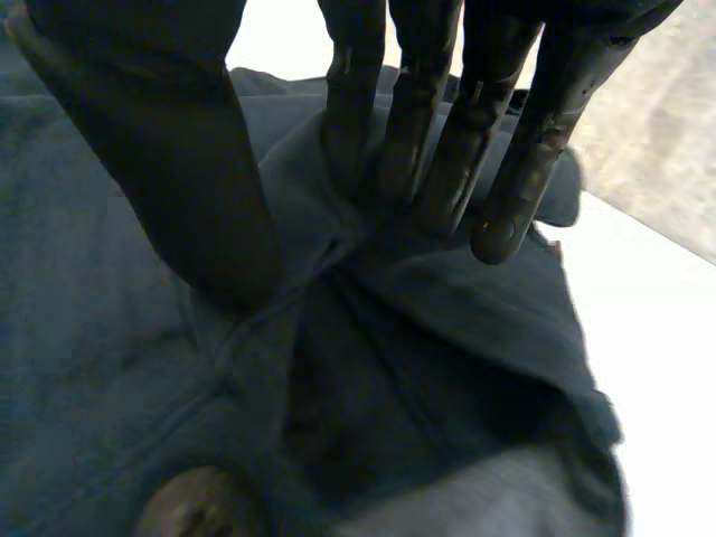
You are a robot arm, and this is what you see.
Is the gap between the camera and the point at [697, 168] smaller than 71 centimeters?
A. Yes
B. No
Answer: A
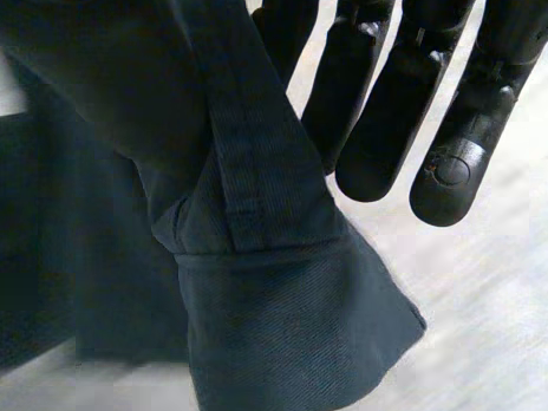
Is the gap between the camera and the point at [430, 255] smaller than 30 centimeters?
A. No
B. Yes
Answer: A
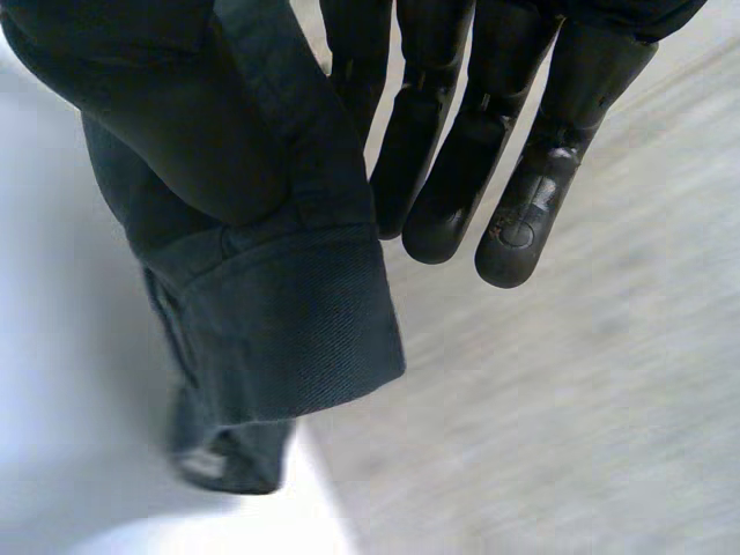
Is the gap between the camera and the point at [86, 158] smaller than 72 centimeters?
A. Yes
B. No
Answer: A
